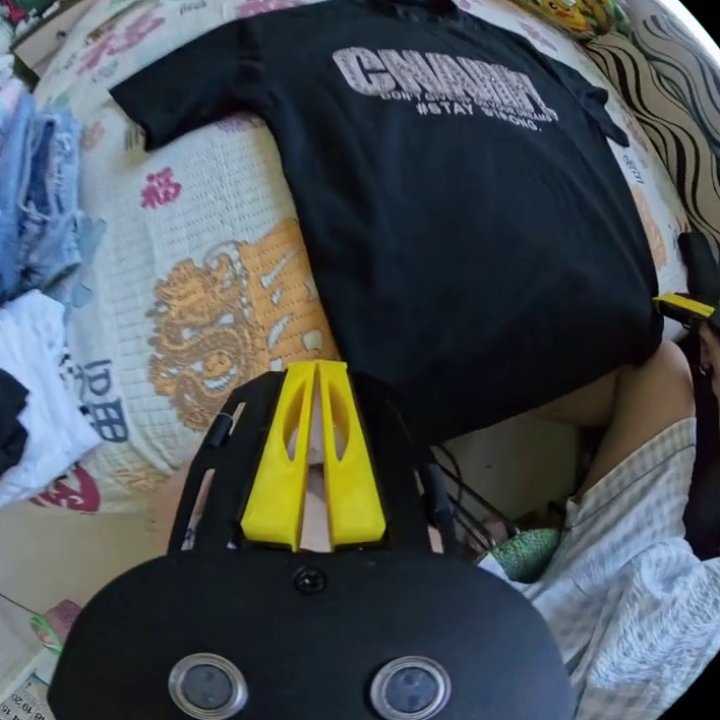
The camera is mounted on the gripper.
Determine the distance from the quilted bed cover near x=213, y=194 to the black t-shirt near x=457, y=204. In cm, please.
Around 26.6 centimetres.
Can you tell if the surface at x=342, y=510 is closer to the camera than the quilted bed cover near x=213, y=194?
Yep.
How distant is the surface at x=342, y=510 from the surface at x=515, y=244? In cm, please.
It's about 33.6 centimetres.
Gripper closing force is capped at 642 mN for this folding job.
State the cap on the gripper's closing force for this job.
The closing force is capped at 642 mN.
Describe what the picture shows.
A gripper with yellow jaws is held in front of a black t-shirt spread on a patterned quilted bed cover, with other clothes piled at the left and a person's leg at the right.
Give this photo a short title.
Black T-Shirt Laid Out on a Bed
